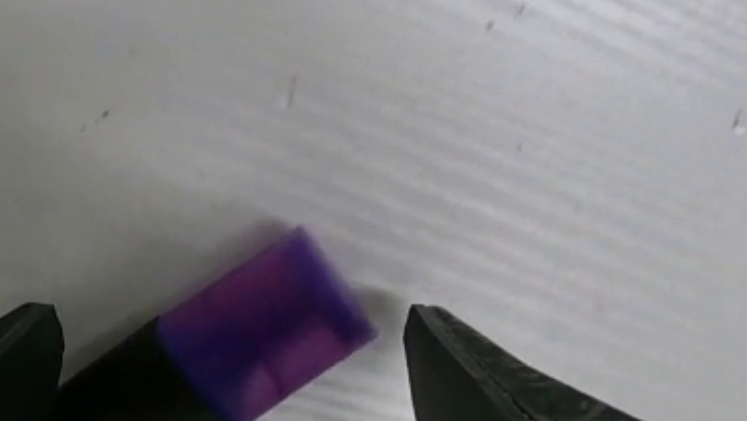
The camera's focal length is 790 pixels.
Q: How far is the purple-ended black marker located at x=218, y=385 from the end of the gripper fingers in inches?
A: 0.5
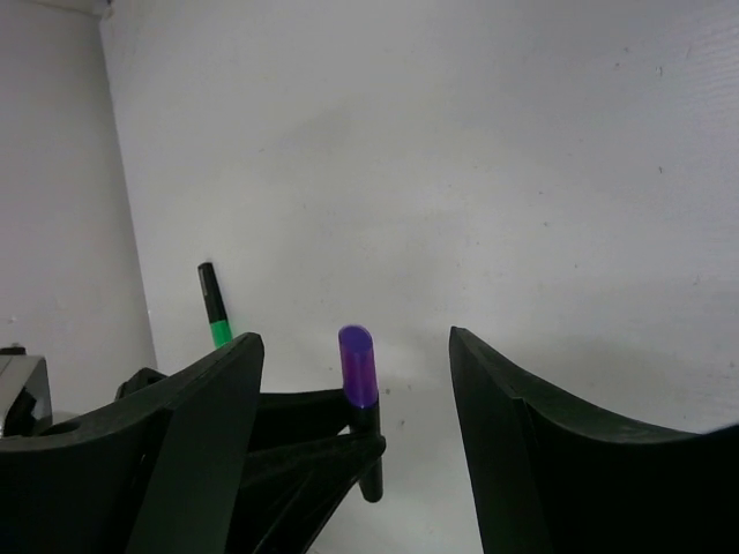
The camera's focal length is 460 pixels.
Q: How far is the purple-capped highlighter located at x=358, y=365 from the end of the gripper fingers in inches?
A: 2.5
